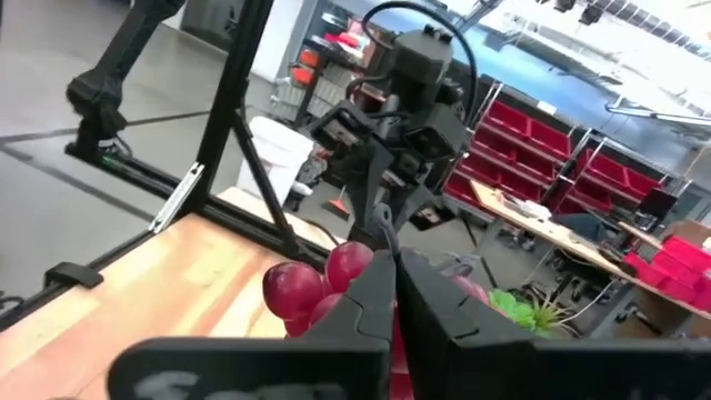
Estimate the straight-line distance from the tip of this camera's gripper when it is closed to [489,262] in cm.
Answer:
379.5

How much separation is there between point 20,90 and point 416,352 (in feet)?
11.962

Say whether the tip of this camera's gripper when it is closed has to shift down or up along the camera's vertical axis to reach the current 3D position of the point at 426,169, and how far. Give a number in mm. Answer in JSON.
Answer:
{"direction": "up", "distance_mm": 53}

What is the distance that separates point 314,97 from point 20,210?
5.717ft

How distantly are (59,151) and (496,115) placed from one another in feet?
12.886

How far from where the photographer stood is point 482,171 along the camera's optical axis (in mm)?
4154

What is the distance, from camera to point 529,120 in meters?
3.991

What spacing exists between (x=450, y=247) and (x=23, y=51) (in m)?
4.361

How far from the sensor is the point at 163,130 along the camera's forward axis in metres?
3.058

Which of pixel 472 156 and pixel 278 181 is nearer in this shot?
pixel 278 181

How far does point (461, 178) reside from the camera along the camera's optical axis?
4.210 meters

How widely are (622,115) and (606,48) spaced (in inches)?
41.31

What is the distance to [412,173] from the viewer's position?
374 mm

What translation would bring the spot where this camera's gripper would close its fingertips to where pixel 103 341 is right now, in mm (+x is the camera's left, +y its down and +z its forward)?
(311, 147, 312)

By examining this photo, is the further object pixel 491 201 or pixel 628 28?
pixel 628 28

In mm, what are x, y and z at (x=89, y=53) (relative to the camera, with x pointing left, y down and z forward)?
(2944, -1628, 3905)

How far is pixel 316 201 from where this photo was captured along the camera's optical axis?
3.156 meters

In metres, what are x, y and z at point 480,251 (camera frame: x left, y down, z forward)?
(-1.024, 0.412, 2.978)

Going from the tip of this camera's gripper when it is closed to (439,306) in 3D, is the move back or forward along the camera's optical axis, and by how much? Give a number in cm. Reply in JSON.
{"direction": "back", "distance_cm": 4.1}

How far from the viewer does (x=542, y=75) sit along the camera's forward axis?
457.2cm

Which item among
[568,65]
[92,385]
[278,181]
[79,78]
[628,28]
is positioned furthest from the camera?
[568,65]

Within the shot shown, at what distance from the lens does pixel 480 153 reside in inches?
161.24

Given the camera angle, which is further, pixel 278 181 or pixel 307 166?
pixel 307 166

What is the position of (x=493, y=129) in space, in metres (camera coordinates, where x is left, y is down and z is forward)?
(-1.532, -0.814, 4.017)

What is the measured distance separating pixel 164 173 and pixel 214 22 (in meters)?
5.121

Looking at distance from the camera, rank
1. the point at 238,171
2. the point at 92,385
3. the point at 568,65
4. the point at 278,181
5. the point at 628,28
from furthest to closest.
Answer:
the point at 568,65
the point at 628,28
the point at 238,171
the point at 278,181
the point at 92,385

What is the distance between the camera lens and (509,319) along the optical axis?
64mm
